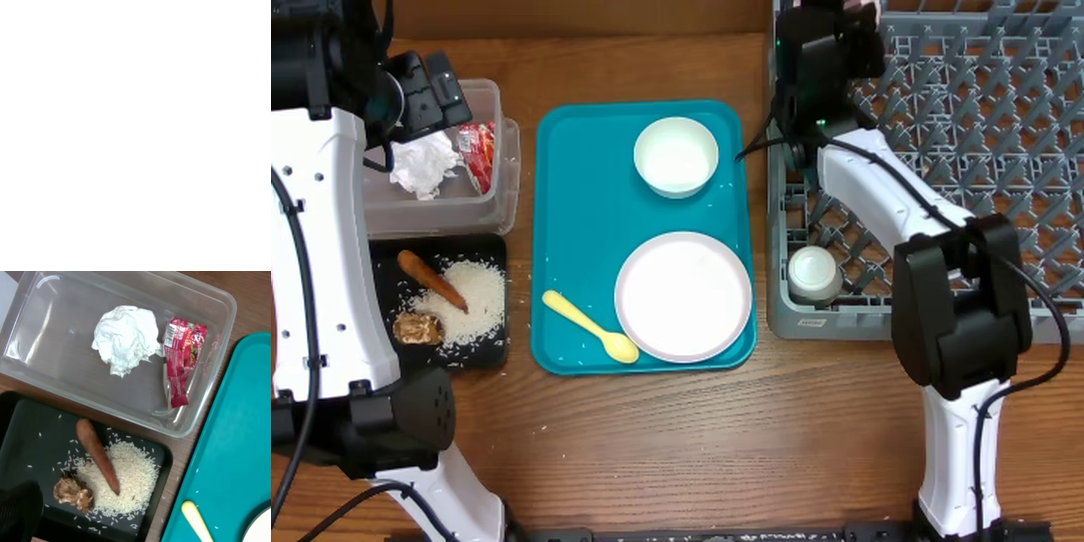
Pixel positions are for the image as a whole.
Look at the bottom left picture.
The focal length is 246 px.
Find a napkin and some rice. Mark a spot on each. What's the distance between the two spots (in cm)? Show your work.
Napkin: pixel (125, 337), depth ~ 33.1 cm
Rice: pixel (132, 478), depth ~ 38.1 cm
Offset across the image ~ 20.5 cm
Depth offset = 38.1 - 33.1 = 5.0 cm
Distance = sqrt(offset across the image**2 + depth offset**2) = sqrt(20.5**2 + 5.0**2) = 21.1 cm
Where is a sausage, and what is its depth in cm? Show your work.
Position in the image: (97, 455)
Edge pixels: (79, 419), (117, 494)
Span in the image = sqrt((117 - 79)**2 + (494 - 419)**2) = 84 px
Physical span ~ 12.7 cm
Distance = focal length * physical span / span in the image = 246 * 12.7 / 84 = 37.2 cm
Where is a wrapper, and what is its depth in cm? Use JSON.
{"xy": [183, 357], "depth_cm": 37.7}
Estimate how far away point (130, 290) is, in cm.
38.2
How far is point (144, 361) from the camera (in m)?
0.39
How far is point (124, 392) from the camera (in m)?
0.39
